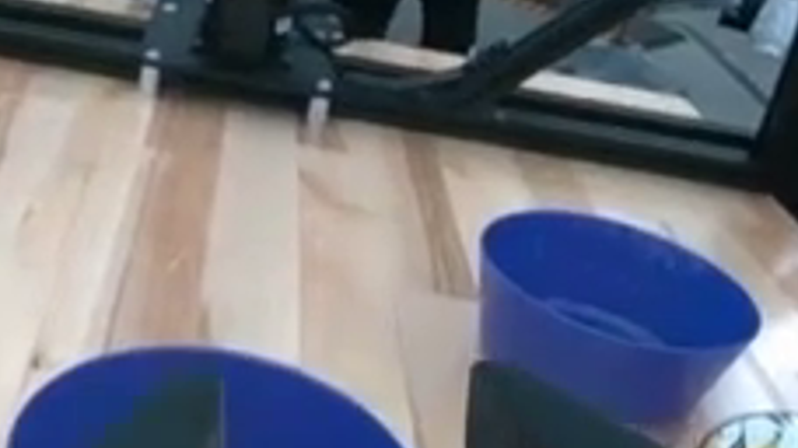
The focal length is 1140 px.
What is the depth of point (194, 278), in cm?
53.0
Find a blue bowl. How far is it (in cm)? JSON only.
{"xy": [631, 355], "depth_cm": 45.2}
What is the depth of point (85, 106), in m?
0.702
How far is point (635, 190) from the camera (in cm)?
73.5
